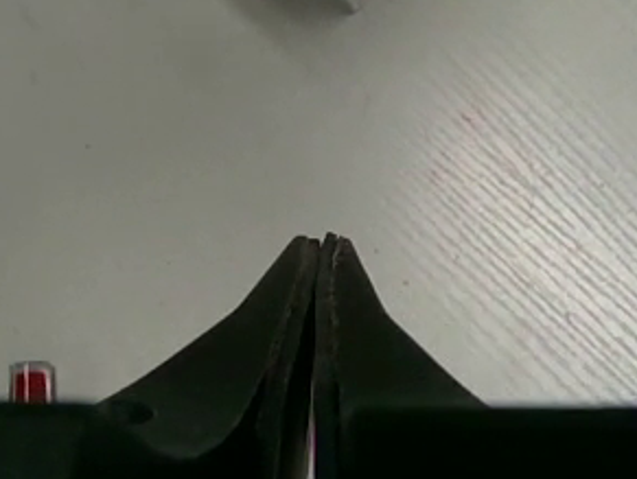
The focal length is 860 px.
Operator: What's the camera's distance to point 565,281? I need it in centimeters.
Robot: 25.7 centimeters, roughly.
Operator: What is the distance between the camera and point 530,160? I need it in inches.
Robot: About 10.6 inches.
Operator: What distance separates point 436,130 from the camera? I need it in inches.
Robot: I'd say 10.9 inches.
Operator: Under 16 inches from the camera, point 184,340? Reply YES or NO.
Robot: YES
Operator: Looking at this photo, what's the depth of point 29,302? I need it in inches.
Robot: I'd say 11.6 inches.
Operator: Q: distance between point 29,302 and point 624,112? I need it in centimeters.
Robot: It comes to 20.5 centimeters.
